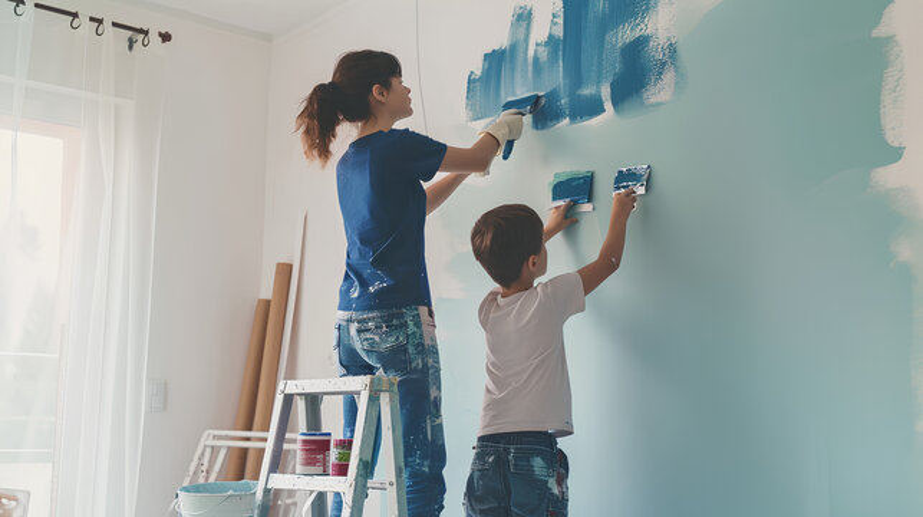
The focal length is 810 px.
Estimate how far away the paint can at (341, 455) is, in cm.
170.2
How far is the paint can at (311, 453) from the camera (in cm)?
174.4
